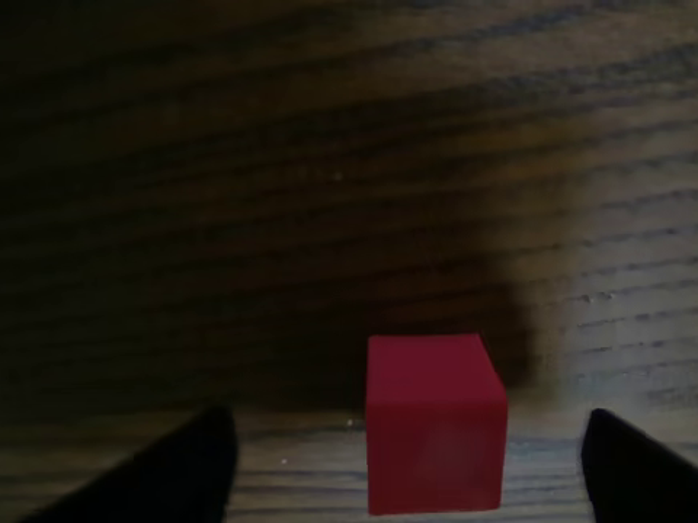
Judging by the wrist camera, the tool tip reaches alignment with the red cube at (x=436, y=397) by moving up.
